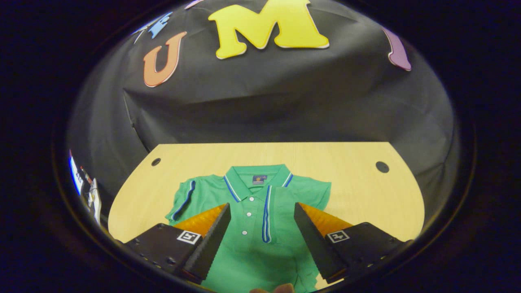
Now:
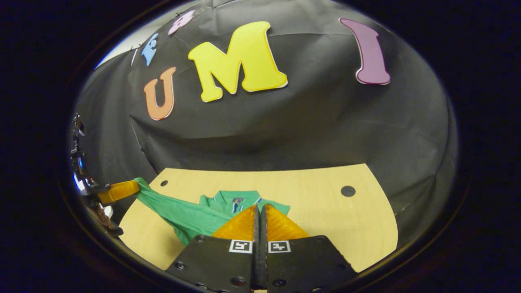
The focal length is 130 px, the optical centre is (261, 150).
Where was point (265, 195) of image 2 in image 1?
[295, 170]
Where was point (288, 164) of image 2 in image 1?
[313, 136]
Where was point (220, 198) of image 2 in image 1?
[234, 176]
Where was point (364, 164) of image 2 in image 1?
[387, 142]
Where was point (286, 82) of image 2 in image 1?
[328, 44]
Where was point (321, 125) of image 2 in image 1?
[355, 94]
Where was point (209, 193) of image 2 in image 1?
[217, 171]
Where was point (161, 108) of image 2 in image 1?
[161, 72]
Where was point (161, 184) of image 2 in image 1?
[152, 164]
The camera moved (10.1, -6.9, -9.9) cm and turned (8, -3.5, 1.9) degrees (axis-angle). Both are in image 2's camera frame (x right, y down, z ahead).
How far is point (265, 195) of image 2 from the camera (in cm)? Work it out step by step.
In image 1: (295, 170)
Lens distortion: too large to triangulate
Estimated depth ≈ 40.8 cm
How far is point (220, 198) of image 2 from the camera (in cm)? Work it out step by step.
In image 1: (234, 176)
Lens distortion: too large to triangulate
Estimated depth ≈ 41.4 cm
